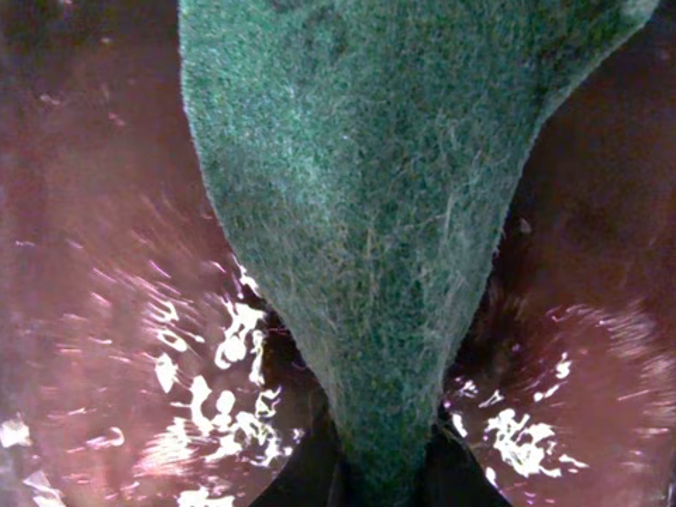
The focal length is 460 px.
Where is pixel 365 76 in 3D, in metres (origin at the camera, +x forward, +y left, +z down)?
(0.060, -0.004, -0.023)

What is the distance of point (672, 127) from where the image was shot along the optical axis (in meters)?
0.084

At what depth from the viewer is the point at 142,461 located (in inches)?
4.50

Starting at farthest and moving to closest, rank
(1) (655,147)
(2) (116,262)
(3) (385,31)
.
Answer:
1. (2) (116,262)
2. (1) (655,147)
3. (3) (385,31)

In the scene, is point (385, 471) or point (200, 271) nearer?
point (385, 471)

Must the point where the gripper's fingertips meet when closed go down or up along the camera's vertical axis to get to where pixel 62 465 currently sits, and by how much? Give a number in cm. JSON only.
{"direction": "down", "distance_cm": 1.8}

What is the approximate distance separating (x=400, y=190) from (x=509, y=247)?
1.66 inches

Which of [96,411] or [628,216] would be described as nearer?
[628,216]

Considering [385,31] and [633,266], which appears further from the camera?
[633,266]

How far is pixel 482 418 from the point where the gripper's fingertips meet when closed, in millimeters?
25

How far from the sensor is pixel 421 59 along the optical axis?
5.9cm

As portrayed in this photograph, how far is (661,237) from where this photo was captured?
88mm

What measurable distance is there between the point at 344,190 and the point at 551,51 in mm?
35

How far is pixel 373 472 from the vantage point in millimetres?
70

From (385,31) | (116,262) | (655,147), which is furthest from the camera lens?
(116,262)

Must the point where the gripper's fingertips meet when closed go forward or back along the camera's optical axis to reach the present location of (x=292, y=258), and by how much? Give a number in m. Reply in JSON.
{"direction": "back", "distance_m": 0.025}

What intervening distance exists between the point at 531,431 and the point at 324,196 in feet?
0.247

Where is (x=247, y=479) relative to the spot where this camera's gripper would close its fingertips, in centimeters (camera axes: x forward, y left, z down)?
(1.7, 3.0, 2.0)

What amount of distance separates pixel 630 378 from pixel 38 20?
0.474 feet

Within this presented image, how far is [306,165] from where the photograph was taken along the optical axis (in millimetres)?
65

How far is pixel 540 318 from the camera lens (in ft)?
0.310

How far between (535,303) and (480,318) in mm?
12

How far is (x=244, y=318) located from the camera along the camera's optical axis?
10.4 centimetres

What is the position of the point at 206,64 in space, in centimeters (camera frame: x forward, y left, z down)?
(7.3, 2.0, -2.9)

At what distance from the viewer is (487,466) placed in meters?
0.102

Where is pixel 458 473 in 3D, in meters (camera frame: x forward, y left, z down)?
(0.060, -0.016, 0.030)
